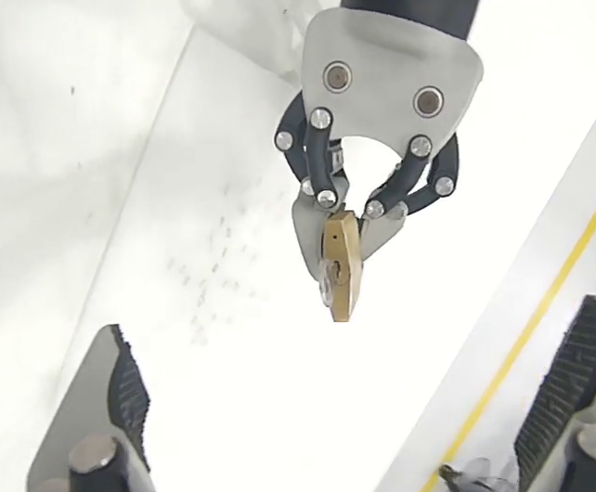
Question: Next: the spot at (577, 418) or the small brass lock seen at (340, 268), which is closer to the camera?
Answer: the spot at (577, 418)

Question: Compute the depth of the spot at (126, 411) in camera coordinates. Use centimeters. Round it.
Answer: 9 centimeters

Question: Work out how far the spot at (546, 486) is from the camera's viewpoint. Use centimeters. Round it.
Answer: 7 centimeters

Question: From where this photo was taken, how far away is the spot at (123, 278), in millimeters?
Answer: 318 millimeters

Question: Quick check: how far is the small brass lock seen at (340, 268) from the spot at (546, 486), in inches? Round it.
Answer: 5 inches

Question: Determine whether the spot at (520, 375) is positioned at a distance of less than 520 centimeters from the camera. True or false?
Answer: true

